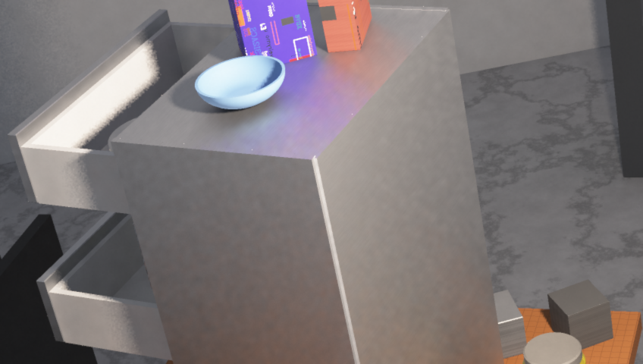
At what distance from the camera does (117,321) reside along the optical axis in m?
1.778

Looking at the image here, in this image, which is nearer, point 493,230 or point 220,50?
point 220,50

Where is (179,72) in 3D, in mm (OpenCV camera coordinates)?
(-177, -137, 1941)

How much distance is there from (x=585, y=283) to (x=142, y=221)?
0.646 m

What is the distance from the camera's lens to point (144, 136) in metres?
1.606

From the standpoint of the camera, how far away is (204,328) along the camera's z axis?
1695 millimetres

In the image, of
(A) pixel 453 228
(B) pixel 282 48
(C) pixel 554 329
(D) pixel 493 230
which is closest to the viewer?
(B) pixel 282 48

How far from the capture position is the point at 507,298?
2.012 metres

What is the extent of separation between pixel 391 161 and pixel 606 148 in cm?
233.6

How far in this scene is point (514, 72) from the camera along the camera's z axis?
434.0 cm

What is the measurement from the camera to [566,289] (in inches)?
78.90

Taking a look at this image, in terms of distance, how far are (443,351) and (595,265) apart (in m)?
1.712

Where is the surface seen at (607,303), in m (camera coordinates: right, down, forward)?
(0.362, 0.154, 1.966)

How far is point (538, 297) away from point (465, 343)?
1.554 m

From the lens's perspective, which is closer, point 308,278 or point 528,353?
point 308,278

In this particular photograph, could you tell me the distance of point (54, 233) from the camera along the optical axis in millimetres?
2284

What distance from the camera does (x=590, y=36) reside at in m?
4.361
